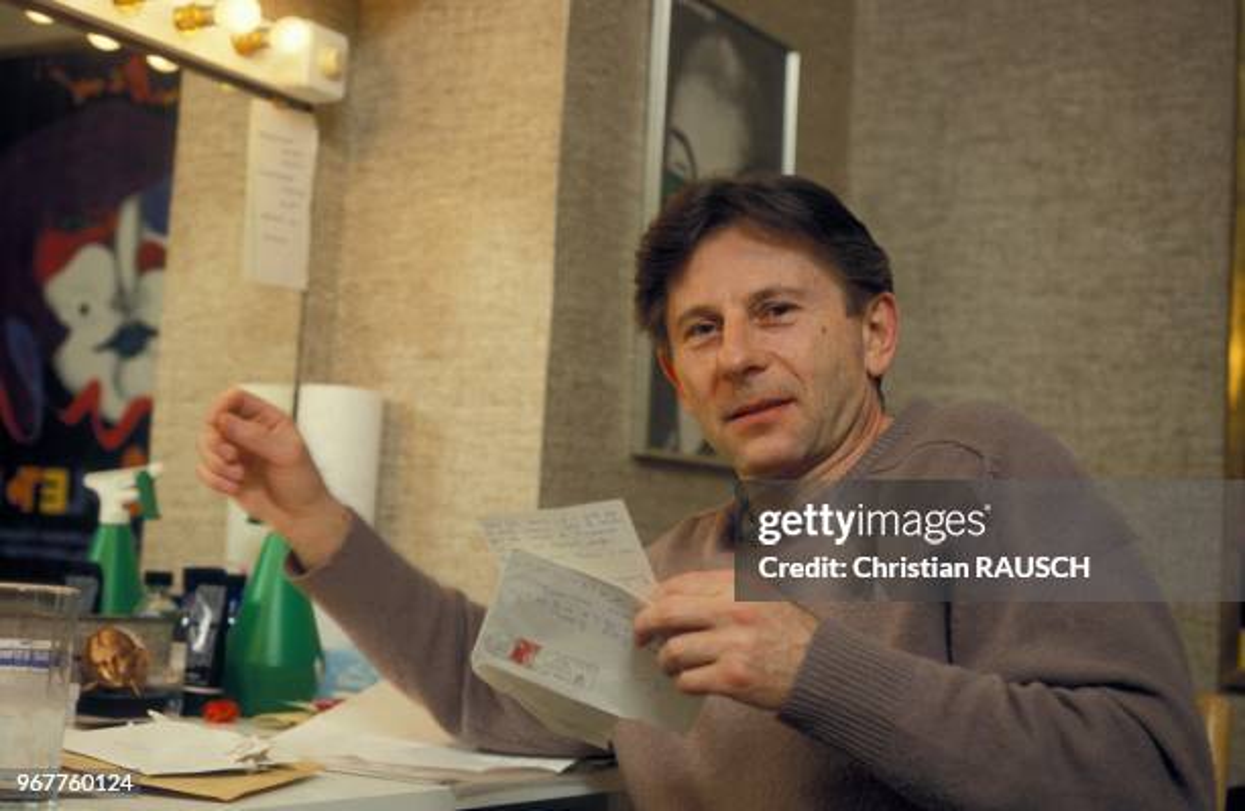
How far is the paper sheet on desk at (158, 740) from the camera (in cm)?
114.4
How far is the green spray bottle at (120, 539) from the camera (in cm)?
161.0
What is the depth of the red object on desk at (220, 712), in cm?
144.6
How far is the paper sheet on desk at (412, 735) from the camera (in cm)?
133.7
